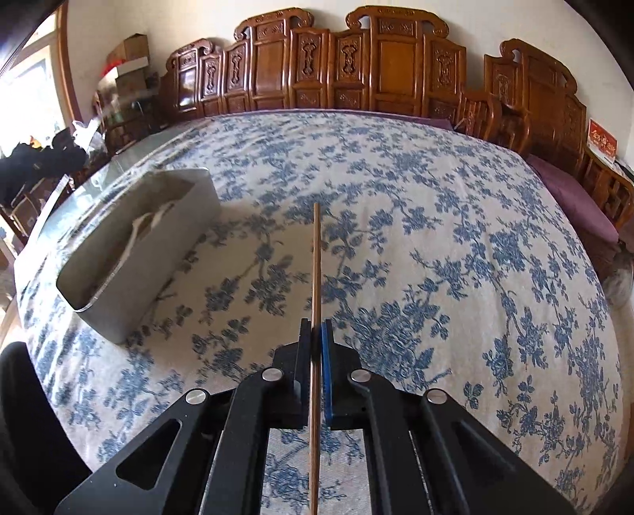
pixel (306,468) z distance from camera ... 4.2 in
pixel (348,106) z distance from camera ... 41.6 in
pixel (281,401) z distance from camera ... 2.8 in
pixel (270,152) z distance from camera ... 15.5 in
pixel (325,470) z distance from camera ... 4.1 in
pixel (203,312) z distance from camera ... 7.2 in
